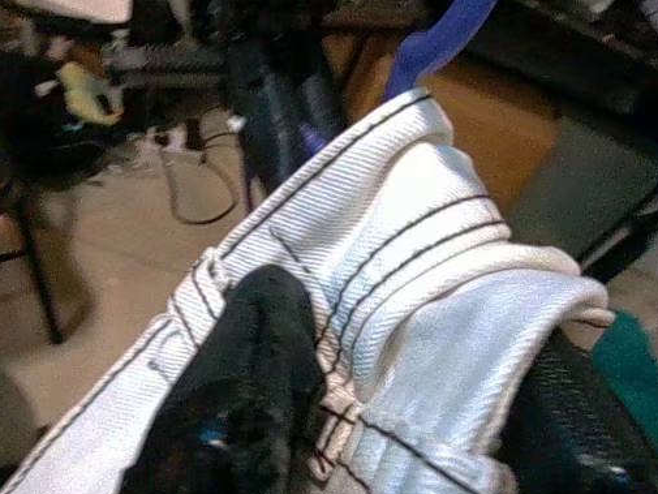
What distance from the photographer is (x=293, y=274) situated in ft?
0.358

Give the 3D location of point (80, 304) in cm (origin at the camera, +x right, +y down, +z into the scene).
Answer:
(-44.9, 10.3, 94.3)

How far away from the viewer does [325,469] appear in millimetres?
92

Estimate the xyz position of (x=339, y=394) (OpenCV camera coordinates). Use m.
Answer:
(0.002, 0.028, 0.098)

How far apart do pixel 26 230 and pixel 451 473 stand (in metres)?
0.955

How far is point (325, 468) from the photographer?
0.303 ft

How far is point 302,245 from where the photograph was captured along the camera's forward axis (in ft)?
0.365

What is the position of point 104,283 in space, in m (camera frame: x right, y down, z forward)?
(-0.415, 0.067, 0.967)

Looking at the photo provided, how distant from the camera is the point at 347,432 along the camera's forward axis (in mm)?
90

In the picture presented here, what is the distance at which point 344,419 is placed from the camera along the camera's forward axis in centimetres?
9.2

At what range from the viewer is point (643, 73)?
0.962 metres

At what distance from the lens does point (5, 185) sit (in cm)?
76.7

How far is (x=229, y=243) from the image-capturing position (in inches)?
4.79
